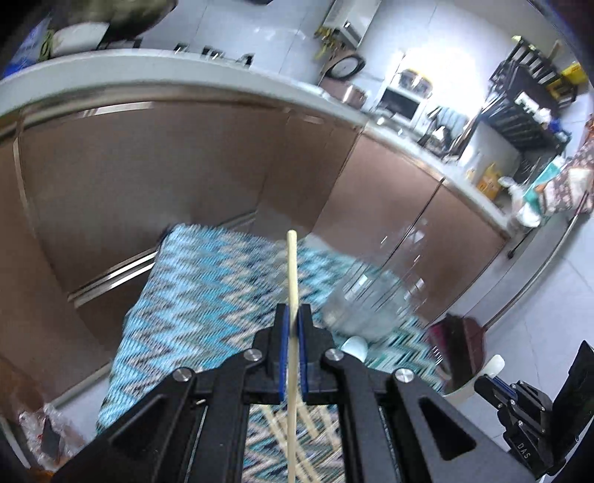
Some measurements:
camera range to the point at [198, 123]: 33 centimeters
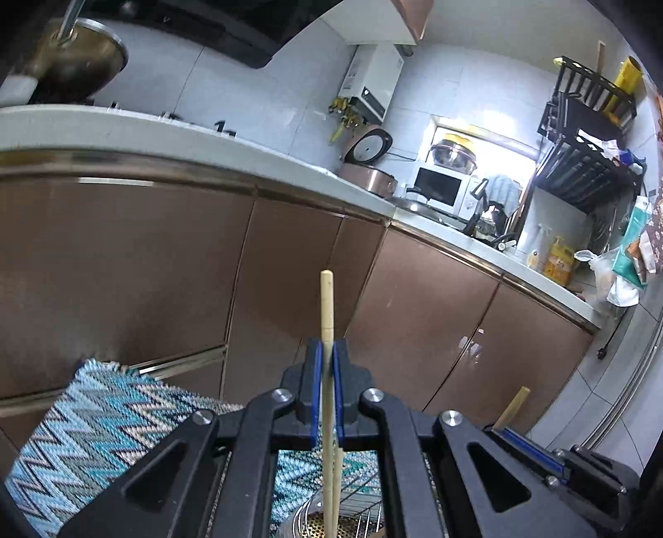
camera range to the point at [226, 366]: 53 centimeters
